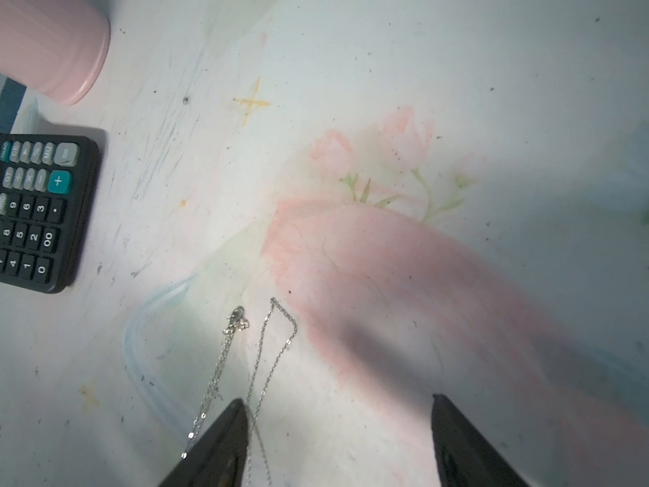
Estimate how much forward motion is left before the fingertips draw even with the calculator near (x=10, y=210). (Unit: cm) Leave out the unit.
14.8

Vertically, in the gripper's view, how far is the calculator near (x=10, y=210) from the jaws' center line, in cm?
up 1.7

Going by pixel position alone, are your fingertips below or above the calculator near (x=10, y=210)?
below

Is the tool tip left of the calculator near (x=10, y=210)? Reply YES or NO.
NO

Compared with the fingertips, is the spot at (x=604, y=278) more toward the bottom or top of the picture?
top

